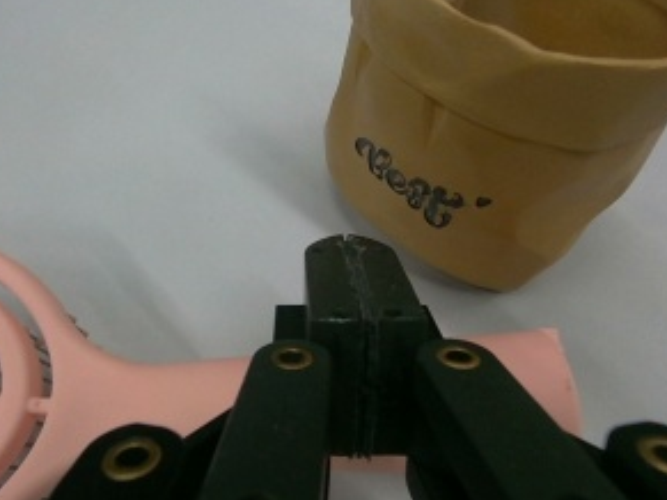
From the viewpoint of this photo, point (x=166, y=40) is 0.212 meters away.
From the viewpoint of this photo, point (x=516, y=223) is 0.117 meters away.
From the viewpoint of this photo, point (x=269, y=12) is 0.225 meters away.
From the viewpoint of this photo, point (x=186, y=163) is 0.172 meters away.
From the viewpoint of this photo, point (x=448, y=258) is 0.135 meters away.
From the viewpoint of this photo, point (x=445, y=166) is 0.113 meters away.
